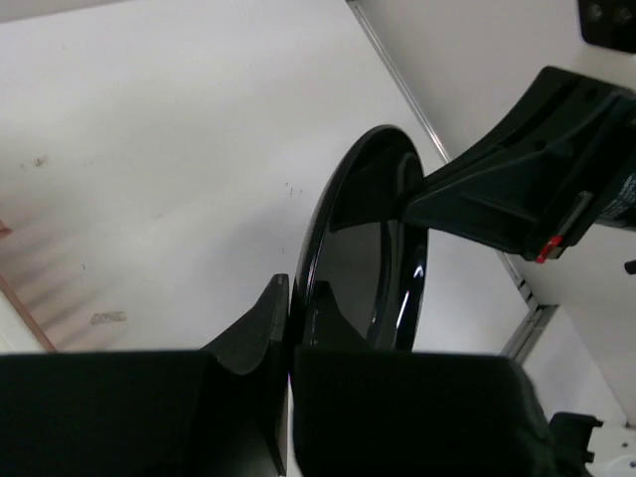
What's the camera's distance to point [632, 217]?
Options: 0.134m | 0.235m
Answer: 0.235m
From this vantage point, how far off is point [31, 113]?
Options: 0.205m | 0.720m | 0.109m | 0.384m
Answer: 0.384m
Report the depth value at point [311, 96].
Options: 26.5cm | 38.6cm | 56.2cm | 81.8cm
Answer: 56.2cm
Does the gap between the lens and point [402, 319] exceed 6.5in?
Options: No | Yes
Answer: Yes
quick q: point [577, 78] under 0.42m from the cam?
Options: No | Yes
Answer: Yes
